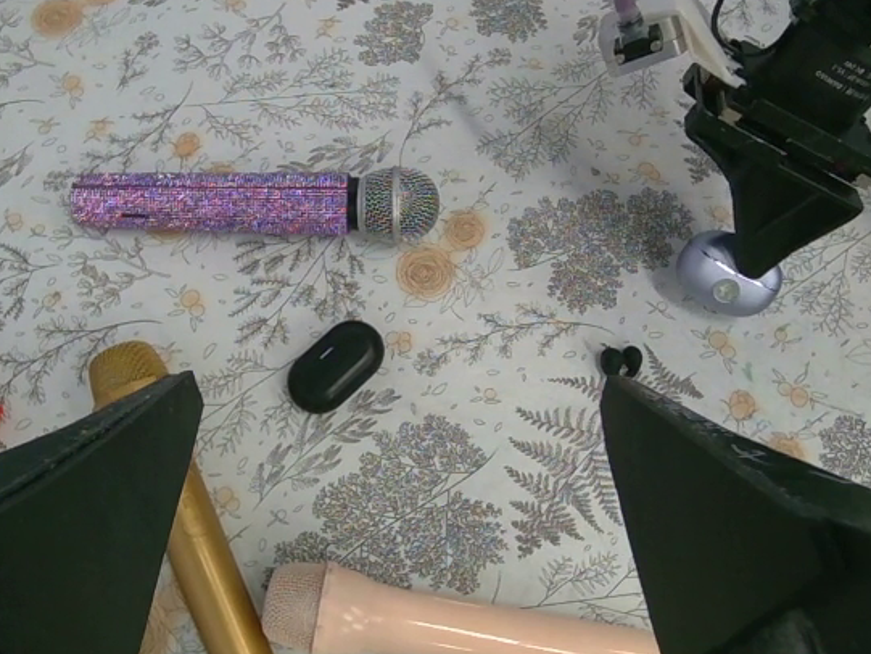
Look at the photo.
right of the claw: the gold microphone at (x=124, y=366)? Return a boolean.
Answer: False
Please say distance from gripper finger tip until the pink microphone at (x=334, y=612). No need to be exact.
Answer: Approximately 247 millimeters
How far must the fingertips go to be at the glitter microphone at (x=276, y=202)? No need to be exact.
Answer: Approximately 314 millimeters
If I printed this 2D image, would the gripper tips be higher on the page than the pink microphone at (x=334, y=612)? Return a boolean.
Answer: True
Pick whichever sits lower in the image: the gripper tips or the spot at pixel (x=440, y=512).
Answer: The spot at pixel (x=440, y=512)
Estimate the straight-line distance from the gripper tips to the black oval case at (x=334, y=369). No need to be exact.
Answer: Approximately 275 millimeters
